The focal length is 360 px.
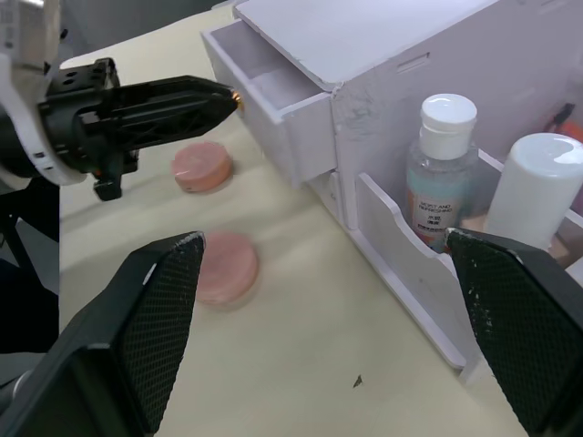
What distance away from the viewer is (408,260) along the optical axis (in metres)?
0.19

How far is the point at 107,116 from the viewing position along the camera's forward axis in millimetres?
199

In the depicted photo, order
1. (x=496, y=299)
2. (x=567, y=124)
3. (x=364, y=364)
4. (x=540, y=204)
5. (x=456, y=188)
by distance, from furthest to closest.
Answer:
(x=567, y=124)
(x=364, y=364)
(x=456, y=188)
(x=540, y=204)
(x=496, y=299)

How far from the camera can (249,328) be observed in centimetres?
22.9

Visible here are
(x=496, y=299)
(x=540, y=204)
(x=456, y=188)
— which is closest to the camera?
(x=496, y=299)

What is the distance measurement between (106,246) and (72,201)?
0.287 feet

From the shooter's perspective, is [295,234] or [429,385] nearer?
[429,385]

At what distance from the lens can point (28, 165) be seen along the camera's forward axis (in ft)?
0.67

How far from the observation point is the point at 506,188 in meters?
0.14

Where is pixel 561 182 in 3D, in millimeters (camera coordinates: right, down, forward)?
(91, -11, 118)

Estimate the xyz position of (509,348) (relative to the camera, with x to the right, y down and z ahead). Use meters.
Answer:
(0.046, 0.028, 0.074)

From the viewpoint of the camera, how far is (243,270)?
25.0 cm

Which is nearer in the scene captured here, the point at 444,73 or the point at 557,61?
the point at 444,73

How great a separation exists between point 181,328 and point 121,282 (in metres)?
0.02

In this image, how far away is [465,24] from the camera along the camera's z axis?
7.06 inches

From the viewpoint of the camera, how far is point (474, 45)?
0.19m

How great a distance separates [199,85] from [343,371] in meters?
0.19

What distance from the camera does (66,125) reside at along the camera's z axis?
19.1cm

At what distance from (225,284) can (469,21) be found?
211 millimetres

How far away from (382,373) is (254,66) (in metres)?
0.24

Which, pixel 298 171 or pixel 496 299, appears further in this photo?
pixel 298 171

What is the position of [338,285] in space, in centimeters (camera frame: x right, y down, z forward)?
(3.2, 4.7, 23.9)

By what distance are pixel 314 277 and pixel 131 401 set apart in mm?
190
